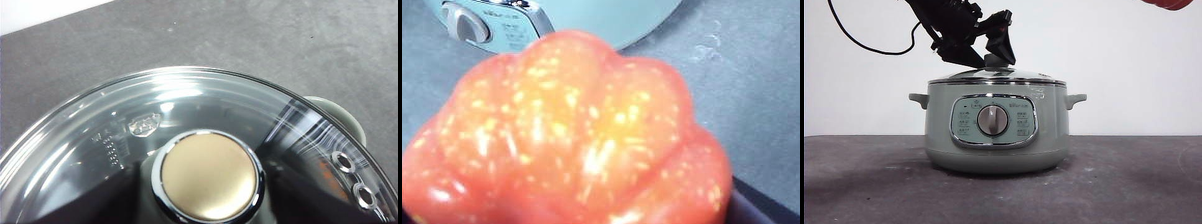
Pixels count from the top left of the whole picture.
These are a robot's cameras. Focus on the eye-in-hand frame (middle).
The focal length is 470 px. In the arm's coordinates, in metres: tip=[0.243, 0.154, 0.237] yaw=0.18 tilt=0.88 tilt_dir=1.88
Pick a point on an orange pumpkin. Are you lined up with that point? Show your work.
Orange pumpkin: at (566, 142)
Spot straight below the gripper: (563, 178)
Error right in the picture: about 0.007 m
Error up in the picture: about -0.008 m, ignoring height (the point only appears above the landing spot because of the viewpoint)
Picture right, in the arm's axes = (cos(yaw), sin(yaw)) = (cos(0.18), sin(0.18)) = (0.984, 0.179)
Picture up, in the arm's axes = (-sin(yaw), cos(yaw)) = (-0.179, 0.984)
Move = error right * picture right + error up * picture up = 0.007 * (0.984, 0.179) + (-0.008) * (-0.179, 0.984) = (0.008, -0.007) m
Target = tip + move = (0.243, 0.154) + (0.008, -0.007) = (0.251, 0.147) m
Distance to move = sqrt(0.008^2 + (-0.007)^2) = 0.011 m
Lined up (within 0.02 m)? 0.011 < 0.02, so yes
